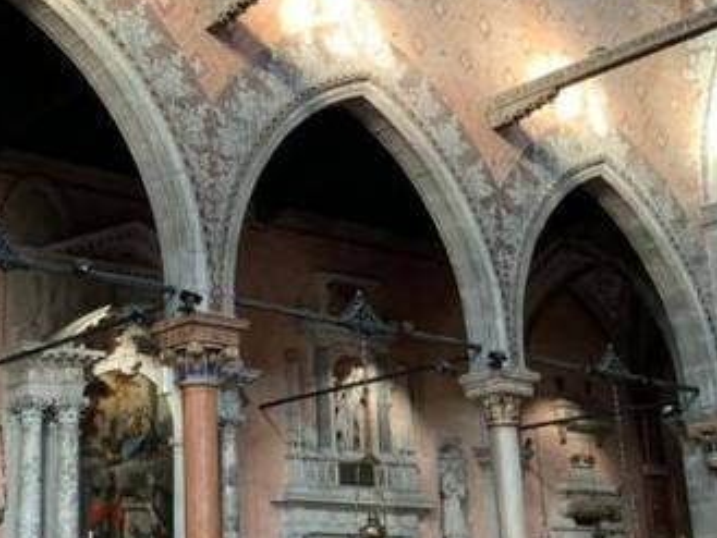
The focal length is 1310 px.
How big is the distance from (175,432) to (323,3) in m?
6.51

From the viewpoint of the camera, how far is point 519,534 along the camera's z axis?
16000mm

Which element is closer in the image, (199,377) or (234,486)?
(199,377)

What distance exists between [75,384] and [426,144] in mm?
5535

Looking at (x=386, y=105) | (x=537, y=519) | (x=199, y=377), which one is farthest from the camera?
(x=537, y=519)

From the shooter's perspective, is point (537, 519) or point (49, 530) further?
point (537, 519)

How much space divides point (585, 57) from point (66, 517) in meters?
9.30

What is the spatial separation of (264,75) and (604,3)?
743cm

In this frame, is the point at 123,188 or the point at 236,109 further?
the point at 123,188

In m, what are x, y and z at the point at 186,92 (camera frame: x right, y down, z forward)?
(-1.81, -1.85, 13.68)

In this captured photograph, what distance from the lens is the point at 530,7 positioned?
1855 cm

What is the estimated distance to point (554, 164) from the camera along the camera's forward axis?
59.4 feet

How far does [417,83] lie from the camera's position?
53.5ft

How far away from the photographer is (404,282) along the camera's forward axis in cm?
2285

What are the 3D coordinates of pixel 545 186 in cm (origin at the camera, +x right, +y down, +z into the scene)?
(253, -112, 1784)

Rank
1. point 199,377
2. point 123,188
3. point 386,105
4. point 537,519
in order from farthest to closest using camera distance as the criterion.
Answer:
1. point 537,519
2. point 123,188
3. point 386,105
4. point 199,377

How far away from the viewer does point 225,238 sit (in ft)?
44.7

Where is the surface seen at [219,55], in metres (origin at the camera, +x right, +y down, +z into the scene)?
(-1.52, -2.32, 14.15)

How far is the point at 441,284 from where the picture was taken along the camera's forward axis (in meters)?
23.5

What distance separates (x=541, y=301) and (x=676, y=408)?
16.3 ft

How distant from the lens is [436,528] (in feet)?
70.1

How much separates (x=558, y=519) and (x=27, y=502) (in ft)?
35.4

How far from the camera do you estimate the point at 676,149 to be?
2052 centimetres
